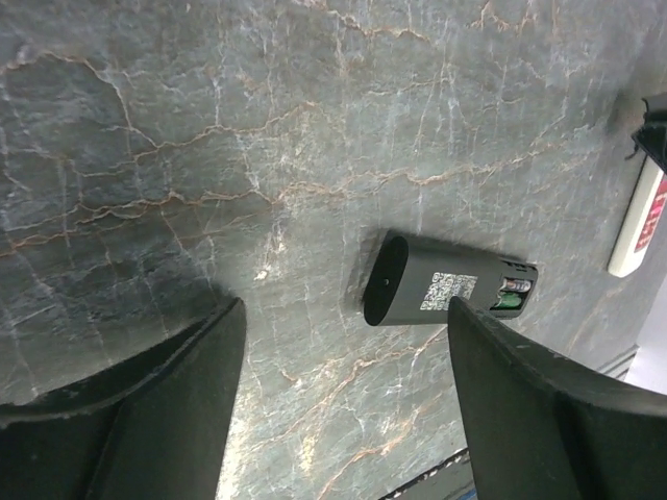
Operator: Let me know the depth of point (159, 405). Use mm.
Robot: 82
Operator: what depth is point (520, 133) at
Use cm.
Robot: 22.9
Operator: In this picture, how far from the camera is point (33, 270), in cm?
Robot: 10.9
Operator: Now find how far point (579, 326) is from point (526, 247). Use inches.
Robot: 8.2
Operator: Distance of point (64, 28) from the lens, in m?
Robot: 0.096
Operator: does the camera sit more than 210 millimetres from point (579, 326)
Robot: Yep.
